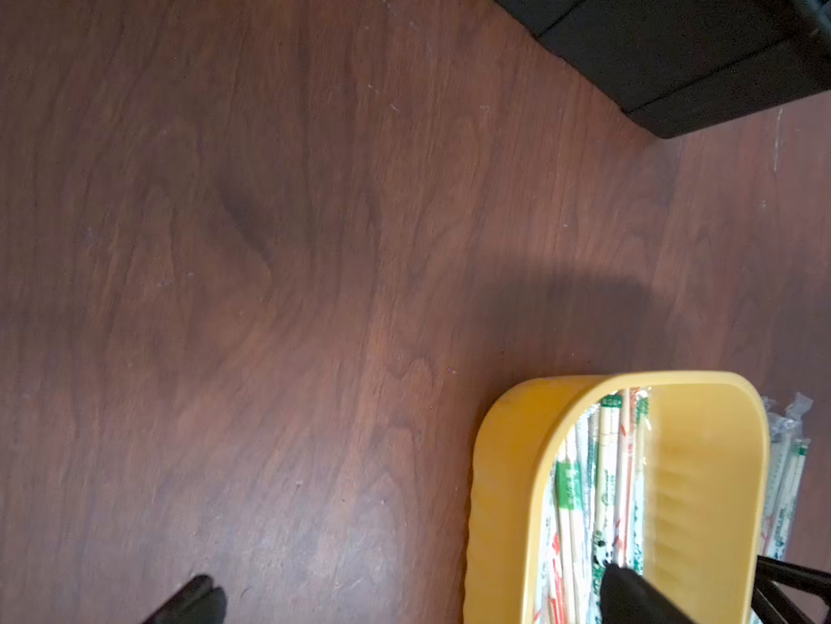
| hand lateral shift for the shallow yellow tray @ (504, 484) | right by 4cm |
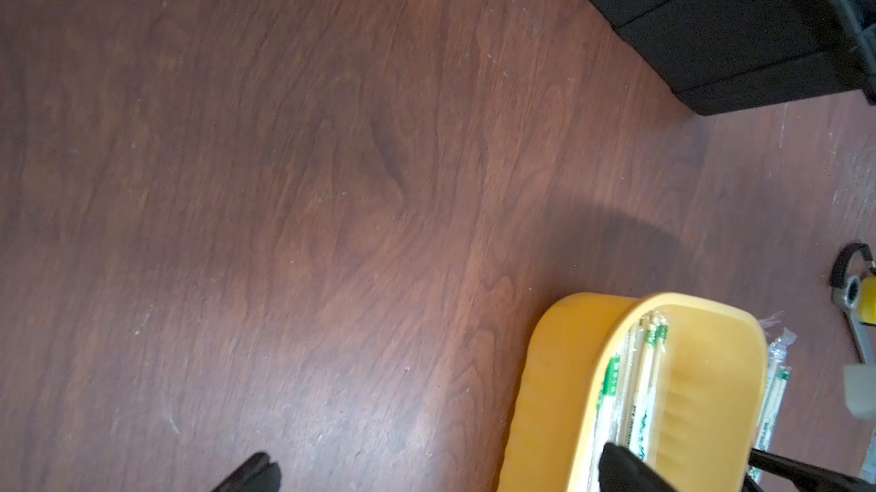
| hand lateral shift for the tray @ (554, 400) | right by 6cm |
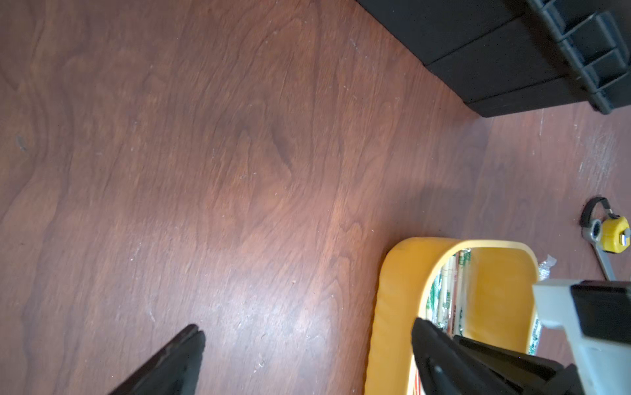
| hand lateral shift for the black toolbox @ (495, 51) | right by 15cm |
